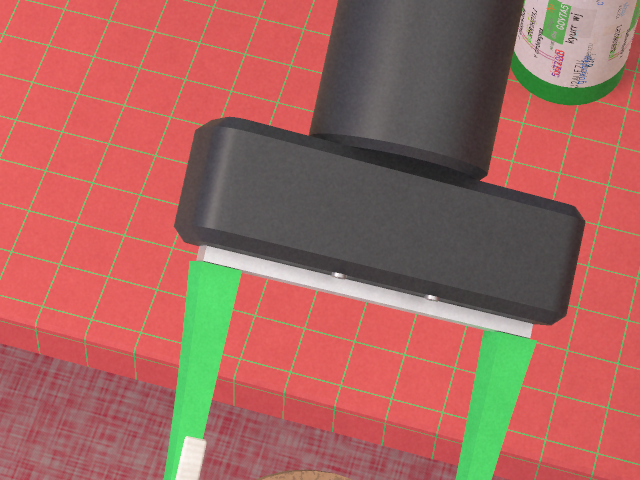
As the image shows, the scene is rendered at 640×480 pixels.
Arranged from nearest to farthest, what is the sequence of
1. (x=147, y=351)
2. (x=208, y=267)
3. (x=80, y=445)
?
(x=208, y=267), (x=147, y=351), (x=80, y=445)

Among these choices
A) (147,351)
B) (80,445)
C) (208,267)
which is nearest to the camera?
(208,267)

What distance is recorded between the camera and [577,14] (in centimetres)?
97.0

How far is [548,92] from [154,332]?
0.234 meters

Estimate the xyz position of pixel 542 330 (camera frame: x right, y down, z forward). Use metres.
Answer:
(0.104, 0.042, 0.963)

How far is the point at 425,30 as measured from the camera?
673mm

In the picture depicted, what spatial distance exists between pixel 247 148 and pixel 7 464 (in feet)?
3.933

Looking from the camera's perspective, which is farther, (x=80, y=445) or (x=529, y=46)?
(x=80, y=445)

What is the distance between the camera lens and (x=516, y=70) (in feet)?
3.395

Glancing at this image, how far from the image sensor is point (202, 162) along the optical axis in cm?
67.0

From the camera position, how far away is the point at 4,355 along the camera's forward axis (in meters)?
1.869

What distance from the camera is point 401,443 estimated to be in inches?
37.49

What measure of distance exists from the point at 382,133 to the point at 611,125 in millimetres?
377

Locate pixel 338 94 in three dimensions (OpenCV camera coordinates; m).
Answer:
(0.006, -0.048, 0.682)

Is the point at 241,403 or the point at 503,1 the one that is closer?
the point at 503,1

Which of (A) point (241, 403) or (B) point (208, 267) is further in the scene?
(A) point (241, 403)

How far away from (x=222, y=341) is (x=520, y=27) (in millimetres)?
387

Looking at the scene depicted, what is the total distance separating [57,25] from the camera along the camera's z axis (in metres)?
1.046

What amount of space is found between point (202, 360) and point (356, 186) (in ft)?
0.248

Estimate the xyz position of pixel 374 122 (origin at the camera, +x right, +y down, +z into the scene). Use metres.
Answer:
(0.018, -0.038, 0.672)

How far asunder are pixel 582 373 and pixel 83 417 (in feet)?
3.126

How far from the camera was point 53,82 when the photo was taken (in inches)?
40.42

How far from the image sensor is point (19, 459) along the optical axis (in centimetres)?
181.5
